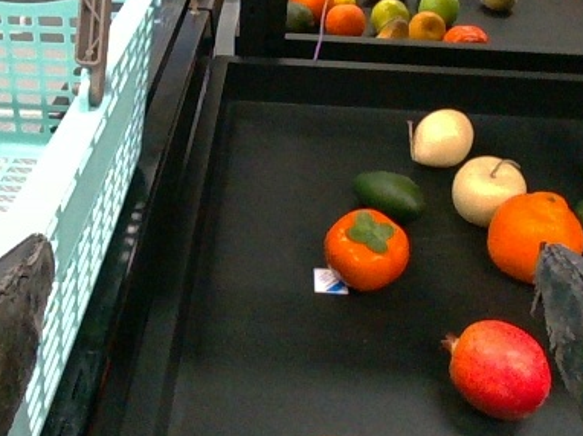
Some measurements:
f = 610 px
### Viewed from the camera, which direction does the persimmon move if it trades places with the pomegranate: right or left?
right

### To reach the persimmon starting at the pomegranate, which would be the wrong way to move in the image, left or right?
right

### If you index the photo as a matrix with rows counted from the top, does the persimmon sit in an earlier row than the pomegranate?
yes

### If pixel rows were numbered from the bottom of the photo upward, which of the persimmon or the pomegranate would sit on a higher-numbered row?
the persimmon

